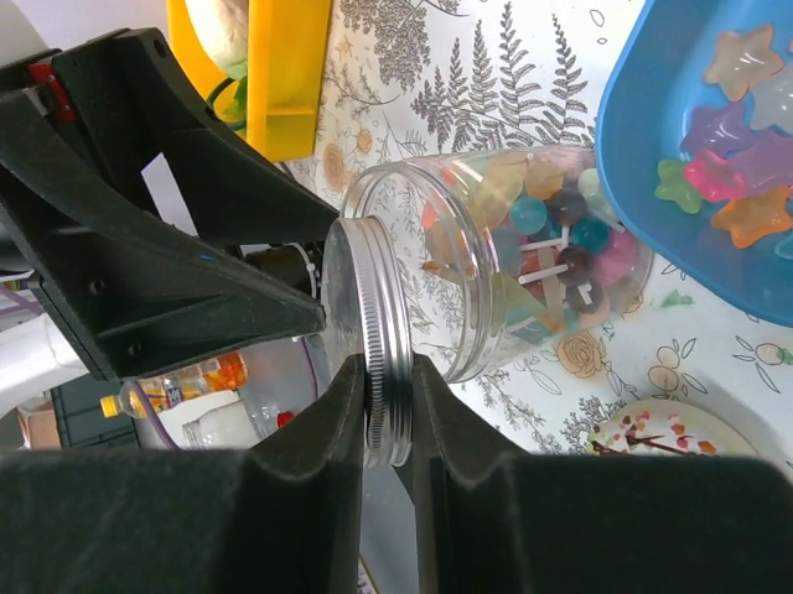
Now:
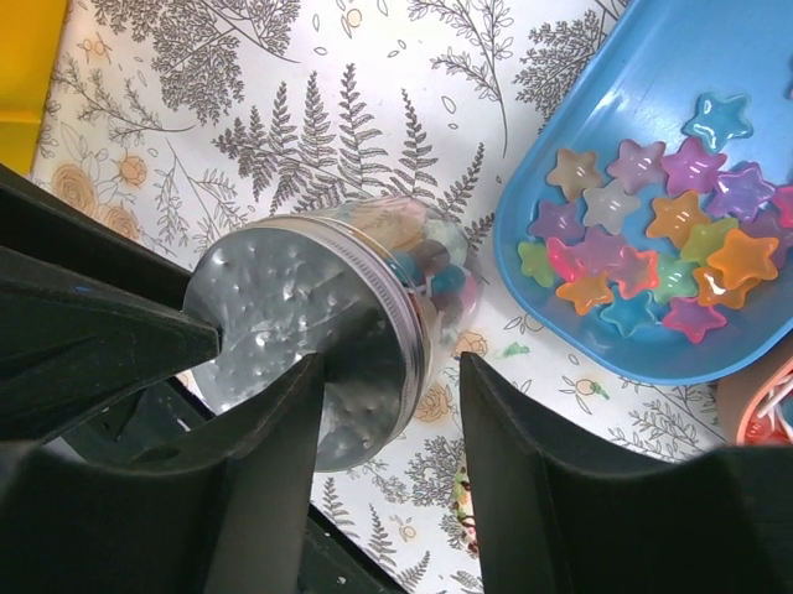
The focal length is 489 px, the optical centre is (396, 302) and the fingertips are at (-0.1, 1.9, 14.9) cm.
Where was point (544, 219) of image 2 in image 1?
[698, 130]
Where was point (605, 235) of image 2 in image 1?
[780, 138]
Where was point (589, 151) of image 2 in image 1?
[761, 27]
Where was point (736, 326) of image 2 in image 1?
out of view
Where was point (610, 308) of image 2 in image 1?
[789, 239]
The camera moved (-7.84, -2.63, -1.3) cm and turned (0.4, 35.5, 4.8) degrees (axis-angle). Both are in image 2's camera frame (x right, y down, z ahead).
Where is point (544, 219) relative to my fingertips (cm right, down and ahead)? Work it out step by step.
Same point in image 1: (698, 130)
Lens distortion: small
With the camera's turn undone = (698, 130) rotated by (-0.4, -35.5, -4.8) degrees = (351, 149)
Disparity in x = 351 - 544 = -193 px
Pixels from centre = 351 - 396 = -45 px
Depth = (focal length * move right - pixels from centre * move ahead) / disparity = (489 * (-7.84) - (-45) * (-1.3)) / (-193) = (-3833.76 - 58.5) / (-193) = -3892.26 / (-193) = 20.2 cm
Right of the camera = (x - centre x) * depth / focal length = (544 - 396) * 20.2 / 489 = 6.1 cm
Down from the camera = (y - centre y) * depth / focal length = (219 - 302) * 20.2 / 489 = -3.4 cm
From the fingertips = (right, down, depth) - fingertips = (6.1, -3.4, 20.2) - (-0.1, 1.9, 14.9) = (6.2, -5.3, 5.3) cm
Between the fingers? no
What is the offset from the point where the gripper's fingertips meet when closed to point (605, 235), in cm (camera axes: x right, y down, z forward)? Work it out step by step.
Same point in image 1: (780, 138)
Lens distortion: small
With the camera's turn undone = (780, 138) rotated by (-0.4, -35.5, -4.8) degrees = (408, 162)
Disparity in x = 408 - 605 = -197 px
Pixels from centre = 408 - 396 = 12 px
Depth = (focal length * move right - pixels from centre * move ahead) / disparity = (489 * (-7.84) - 12 * (-1.3)) / (-197) = (-3833.76 - (-15.6)) / (-197) = -3818.16 / (-197) = 19.4 cm
Right of the camera = (x - centre x) * depth / focal length = (605 - 396) * 19.4 / 489 = 8.3 cm
Down from the camera = (y - centre y) * depth / focal length = (235 - 302) * 19.4 / 489 = -2.7 cm
From the fingertips = (right, down, depth) - fingertips = (8.3, -2.7, 19.4) - (-0.1, 1.9, 14.9) = (8.4, -4.6, 4.5) cm
Between the fingers? no
